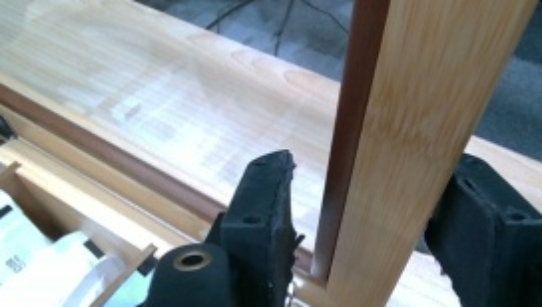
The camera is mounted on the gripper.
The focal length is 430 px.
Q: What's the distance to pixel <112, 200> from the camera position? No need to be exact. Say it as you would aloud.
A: One hundred seventy-two millimetres.
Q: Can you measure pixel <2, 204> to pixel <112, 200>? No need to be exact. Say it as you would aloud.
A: Forty-three millimetres.
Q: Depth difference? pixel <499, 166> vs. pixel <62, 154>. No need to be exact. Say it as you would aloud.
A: Ninety-six millimetres.
